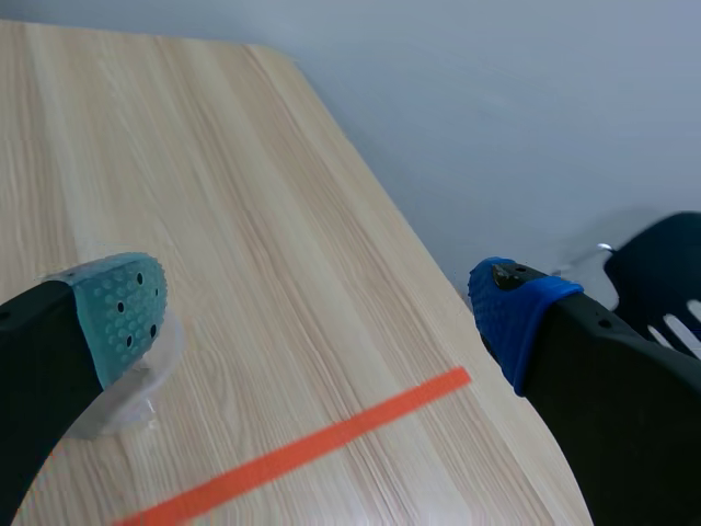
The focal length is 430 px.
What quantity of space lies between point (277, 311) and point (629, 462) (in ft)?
1.273

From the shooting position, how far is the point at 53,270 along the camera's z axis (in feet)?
1.258

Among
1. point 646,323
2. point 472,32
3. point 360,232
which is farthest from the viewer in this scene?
point 646,323

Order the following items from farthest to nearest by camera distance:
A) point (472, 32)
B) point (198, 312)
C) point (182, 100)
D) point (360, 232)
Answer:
point (472, 32), point (182, 100), point (360, 232), point (198, 312)

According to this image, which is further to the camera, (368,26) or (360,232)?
(368,26)

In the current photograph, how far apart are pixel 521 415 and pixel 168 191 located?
46.5cm

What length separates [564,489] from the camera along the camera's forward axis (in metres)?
0.422

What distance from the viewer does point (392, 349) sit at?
45.7 centimetres

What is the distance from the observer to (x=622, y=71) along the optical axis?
75.7 cm

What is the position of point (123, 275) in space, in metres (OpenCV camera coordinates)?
(-0.053, 0.003, 0.097)

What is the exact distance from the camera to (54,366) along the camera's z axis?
0.080 meters

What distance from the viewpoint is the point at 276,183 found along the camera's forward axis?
0.557 m

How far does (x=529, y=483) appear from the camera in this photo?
0.413m

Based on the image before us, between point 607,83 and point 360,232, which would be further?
point 607,83

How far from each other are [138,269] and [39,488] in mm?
289

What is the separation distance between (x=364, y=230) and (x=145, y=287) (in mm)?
460

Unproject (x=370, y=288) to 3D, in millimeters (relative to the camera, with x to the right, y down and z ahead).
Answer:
(15, 33, 500)

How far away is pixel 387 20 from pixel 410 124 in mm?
206

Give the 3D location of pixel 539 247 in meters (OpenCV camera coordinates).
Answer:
(0.473, -0.035, 1.112)

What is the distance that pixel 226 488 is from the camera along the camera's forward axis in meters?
0.324

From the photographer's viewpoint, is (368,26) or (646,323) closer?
(368,26)

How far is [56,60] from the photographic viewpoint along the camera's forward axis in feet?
1.830

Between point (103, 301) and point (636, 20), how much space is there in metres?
0.889
